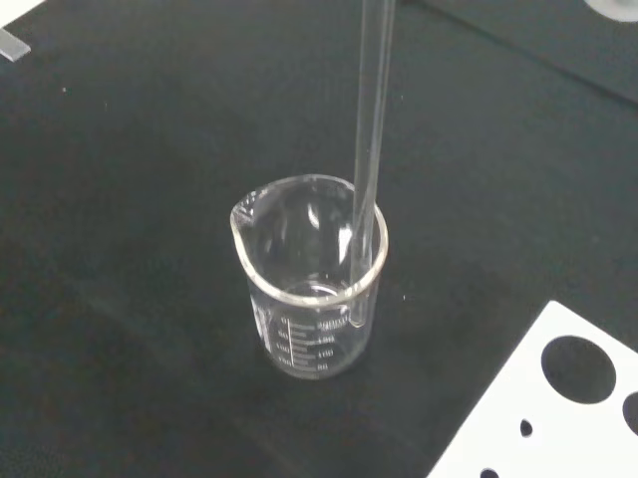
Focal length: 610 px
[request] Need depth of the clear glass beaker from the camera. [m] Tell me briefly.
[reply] About 0.311 m.
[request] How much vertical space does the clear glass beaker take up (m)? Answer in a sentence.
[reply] It's 0.097 m tall.
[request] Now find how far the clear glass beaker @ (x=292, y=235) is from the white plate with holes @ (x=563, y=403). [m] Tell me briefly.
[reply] Around 0.146 m.
